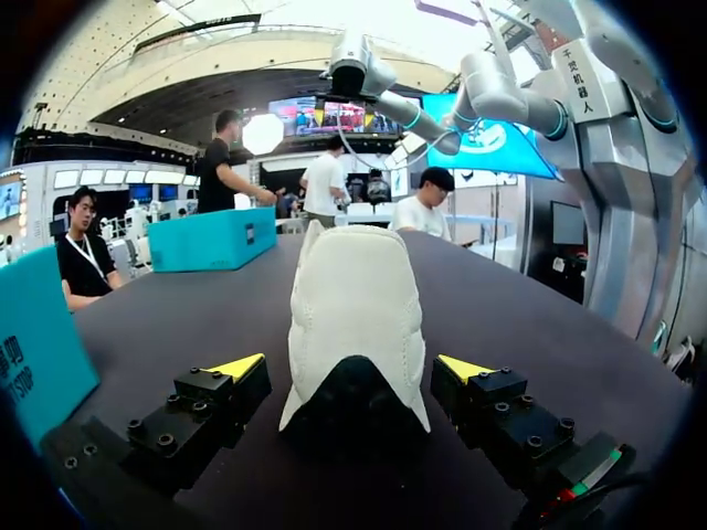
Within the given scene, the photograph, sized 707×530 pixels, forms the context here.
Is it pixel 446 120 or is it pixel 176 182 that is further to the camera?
pixel 176 182

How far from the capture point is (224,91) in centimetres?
365.9

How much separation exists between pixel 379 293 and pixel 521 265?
2.046 metres

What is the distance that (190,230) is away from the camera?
46.3 centimetres

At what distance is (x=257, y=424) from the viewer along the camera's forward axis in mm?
123

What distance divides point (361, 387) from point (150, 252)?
2.269ft

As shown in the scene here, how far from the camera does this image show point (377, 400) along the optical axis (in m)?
0.079

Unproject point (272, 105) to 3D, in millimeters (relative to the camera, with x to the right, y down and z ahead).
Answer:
(-1964, -4081, 4477)

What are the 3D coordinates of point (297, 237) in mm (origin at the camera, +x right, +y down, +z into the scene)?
(-227, -137, 959)

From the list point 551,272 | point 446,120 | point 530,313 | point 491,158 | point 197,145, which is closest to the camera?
point 530,313

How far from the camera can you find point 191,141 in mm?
4400

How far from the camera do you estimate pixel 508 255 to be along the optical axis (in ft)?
5.580

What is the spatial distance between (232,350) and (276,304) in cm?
12.0

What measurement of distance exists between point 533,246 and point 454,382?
201.8 centimetres

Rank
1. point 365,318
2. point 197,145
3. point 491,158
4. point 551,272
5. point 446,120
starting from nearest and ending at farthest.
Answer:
point 365,318, point 446,120, point 491,158, point 551,272, point 197,145

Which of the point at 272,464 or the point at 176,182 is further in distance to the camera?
the point at 176,182

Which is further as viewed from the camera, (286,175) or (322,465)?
(286,175)

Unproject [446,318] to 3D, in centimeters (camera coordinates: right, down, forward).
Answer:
(11.6, 5.9, 26.6)

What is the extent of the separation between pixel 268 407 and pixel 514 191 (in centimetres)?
357.3

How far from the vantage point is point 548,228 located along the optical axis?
55.21 inches

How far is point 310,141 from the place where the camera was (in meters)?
5.505

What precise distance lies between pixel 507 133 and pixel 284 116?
5.240m

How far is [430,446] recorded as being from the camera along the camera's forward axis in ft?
0.347
